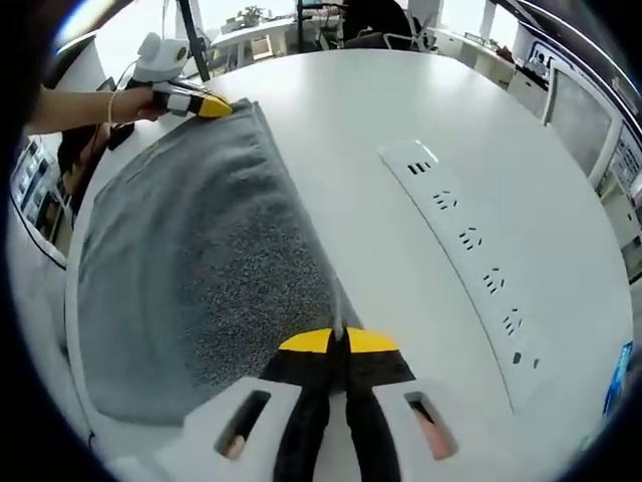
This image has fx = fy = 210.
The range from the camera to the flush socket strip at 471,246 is 148 mm.
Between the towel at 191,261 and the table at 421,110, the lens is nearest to the towel.
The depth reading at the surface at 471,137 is 221 mm.
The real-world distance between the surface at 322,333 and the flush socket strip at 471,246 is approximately 136 mm.
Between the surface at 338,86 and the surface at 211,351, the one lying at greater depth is the surface at 338,86.
